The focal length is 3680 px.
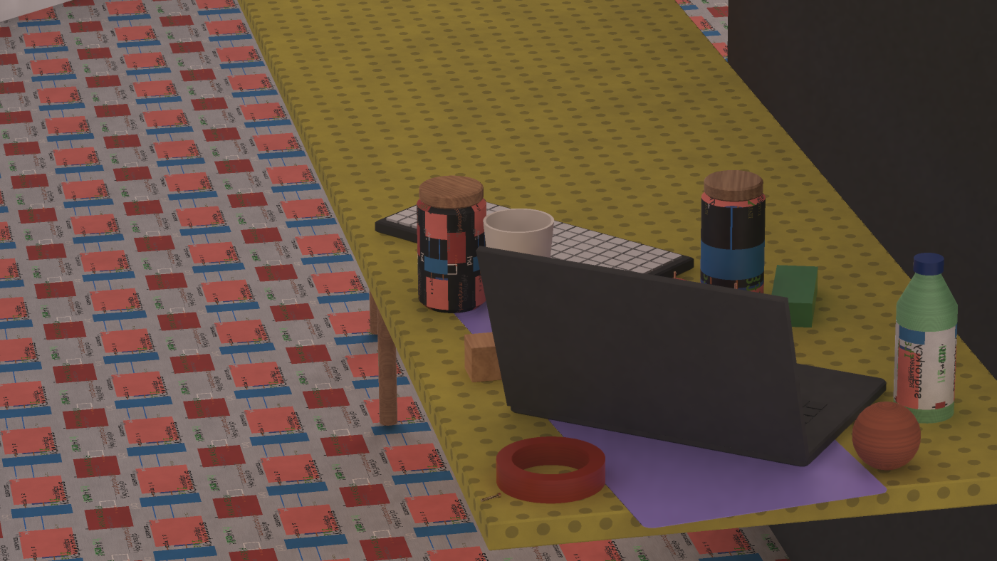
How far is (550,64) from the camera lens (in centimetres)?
480.9

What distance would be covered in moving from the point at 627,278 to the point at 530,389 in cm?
21.4

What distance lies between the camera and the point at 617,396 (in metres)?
3.64

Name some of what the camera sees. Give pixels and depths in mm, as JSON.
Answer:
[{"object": "bottle", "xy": [926, 343], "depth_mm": 3662}, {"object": "ball", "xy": [886, 436], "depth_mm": 3546}]

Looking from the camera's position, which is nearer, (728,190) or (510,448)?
(510,448)

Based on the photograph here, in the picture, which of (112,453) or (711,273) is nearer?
(711,273)

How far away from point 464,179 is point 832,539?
1222 millimetres

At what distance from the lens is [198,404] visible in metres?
5.79

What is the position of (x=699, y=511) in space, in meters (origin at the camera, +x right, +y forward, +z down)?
(0.191, 3.499, 0.220)

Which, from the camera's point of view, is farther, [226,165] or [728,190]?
[226,165]

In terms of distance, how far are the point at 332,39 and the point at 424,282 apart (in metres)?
1.00

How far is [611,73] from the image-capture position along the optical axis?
4.77 meters

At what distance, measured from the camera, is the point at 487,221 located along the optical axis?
155.15 inches

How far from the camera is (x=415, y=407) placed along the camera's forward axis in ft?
18.94

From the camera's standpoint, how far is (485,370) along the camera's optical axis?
3.80 meters

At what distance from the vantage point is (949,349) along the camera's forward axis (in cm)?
367.3

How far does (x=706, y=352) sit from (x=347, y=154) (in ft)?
3.38

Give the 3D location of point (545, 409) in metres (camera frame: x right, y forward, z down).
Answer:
(0.047, 3.702, 0.130)
